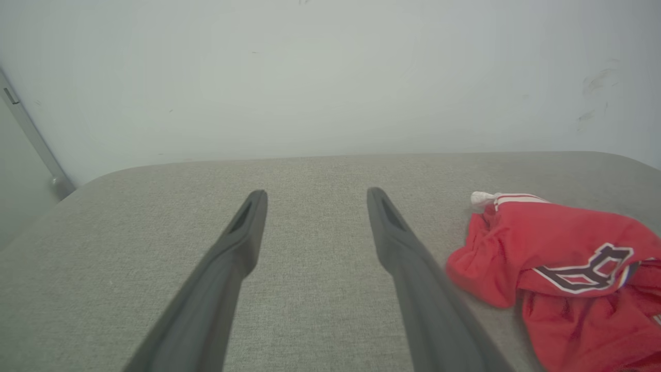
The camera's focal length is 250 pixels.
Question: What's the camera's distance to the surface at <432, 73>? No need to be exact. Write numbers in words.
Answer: Fifty-eight centimetres

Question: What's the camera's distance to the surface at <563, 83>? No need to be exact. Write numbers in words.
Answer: Sixty-one centimetres

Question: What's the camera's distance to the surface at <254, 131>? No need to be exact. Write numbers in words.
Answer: Sixty-two centimetres

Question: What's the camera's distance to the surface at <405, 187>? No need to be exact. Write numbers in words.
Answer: Thirty-seven centimetres

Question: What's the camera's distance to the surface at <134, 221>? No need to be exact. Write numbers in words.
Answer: Thirty-two centimetres

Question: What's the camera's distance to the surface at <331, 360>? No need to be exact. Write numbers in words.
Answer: Nineteen centimetres

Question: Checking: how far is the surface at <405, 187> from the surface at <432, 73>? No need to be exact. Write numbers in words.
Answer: Thirty-five centimetres

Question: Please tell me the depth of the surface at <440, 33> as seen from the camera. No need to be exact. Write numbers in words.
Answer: Fifty-four centimetres

